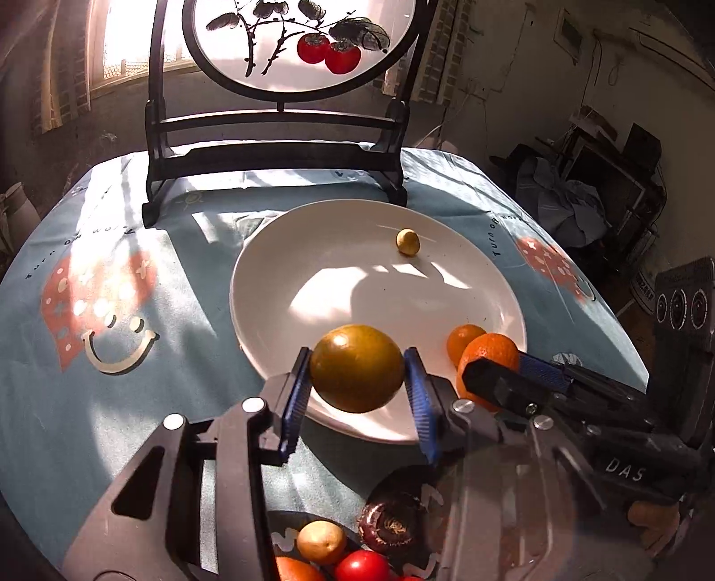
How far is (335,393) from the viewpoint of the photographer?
100mm

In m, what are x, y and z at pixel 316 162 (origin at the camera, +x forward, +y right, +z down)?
(0.364, -0.059, -0.174)

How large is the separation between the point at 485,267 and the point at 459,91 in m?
1.010

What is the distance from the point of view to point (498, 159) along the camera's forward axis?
105.3 cm

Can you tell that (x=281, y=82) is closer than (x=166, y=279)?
No

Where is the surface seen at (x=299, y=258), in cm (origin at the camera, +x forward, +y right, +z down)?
(25.1, -5.4, -2.3)

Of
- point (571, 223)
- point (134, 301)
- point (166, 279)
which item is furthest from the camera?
point (571, 223)

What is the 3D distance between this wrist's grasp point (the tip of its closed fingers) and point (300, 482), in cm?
9.3

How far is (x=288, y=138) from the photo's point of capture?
0.829 metres

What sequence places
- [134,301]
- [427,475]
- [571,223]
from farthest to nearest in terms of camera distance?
1. [571,223]
2. [134,301]
3. [427,475]

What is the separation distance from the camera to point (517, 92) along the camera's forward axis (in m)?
0.898

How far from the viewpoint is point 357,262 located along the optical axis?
271 millimetres

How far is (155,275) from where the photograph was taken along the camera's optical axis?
209 millimetres

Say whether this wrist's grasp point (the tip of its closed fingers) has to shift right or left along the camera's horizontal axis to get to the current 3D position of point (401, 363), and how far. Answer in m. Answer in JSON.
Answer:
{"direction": "right", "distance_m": 0.018}

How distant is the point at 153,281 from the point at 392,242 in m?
0.251

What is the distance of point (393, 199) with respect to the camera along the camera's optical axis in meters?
0.386

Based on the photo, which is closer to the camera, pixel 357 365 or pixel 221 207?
pixel 357 365

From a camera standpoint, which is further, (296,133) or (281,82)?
(296,133)

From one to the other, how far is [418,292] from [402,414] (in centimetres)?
12.5

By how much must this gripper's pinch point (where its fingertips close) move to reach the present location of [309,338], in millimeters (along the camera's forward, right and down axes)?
(70, -36, 6)

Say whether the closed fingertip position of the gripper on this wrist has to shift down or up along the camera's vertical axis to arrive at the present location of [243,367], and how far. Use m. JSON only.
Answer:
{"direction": "down", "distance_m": 0.025}

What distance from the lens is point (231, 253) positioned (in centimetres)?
24.7

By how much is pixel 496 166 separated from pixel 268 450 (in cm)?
130.0

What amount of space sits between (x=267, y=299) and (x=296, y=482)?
0.136 meters

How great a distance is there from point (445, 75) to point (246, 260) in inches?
35.95

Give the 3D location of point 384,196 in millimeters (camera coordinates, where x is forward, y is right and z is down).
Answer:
(395, 40, -130)

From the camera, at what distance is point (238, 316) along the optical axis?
0.169 metres
